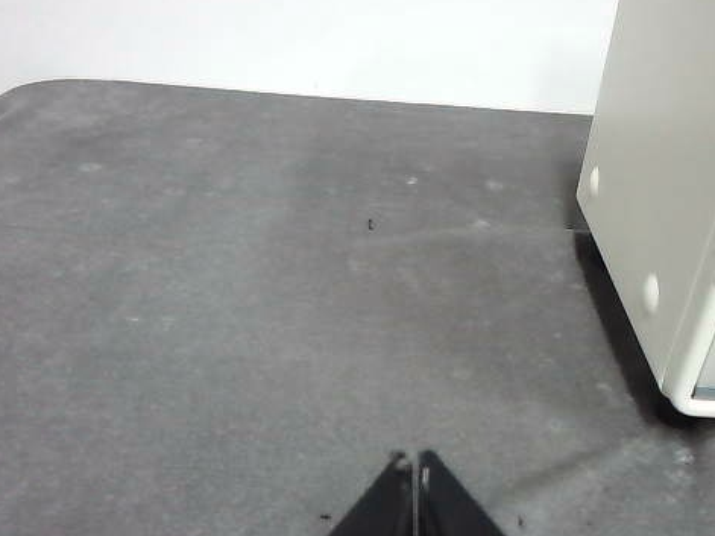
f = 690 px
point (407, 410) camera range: 30.4cm
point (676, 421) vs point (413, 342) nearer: Point (676, 421)
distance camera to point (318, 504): 25.8cm
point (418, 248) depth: 43.6cm
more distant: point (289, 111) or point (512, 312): Point (289, 111)
